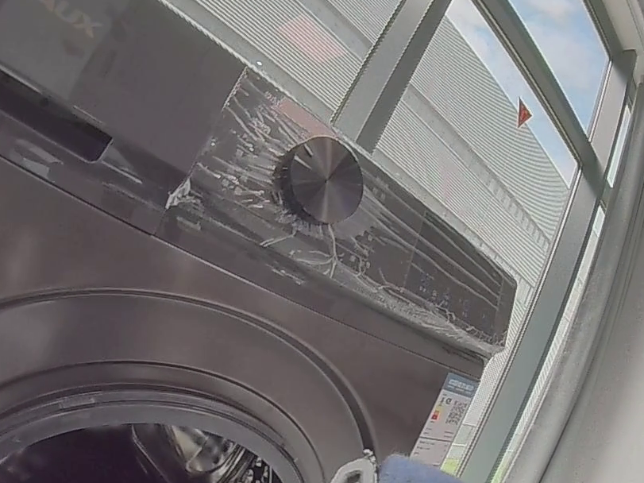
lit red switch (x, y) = can't see any lit red switch
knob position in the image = <323, 182>
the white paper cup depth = not in view
